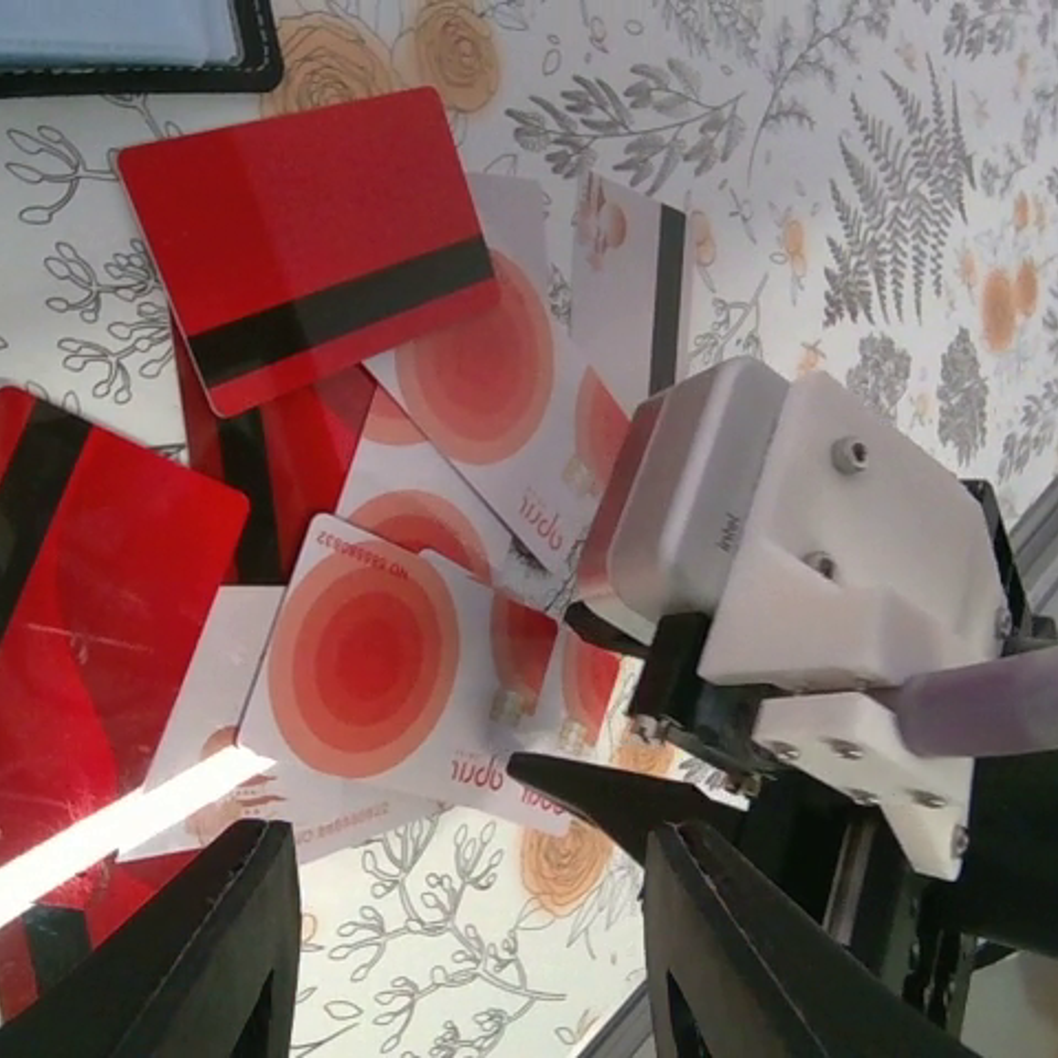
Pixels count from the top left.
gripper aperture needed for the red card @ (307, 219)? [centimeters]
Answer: 5.3 cm
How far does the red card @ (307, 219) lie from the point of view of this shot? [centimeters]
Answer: 20.5 cm
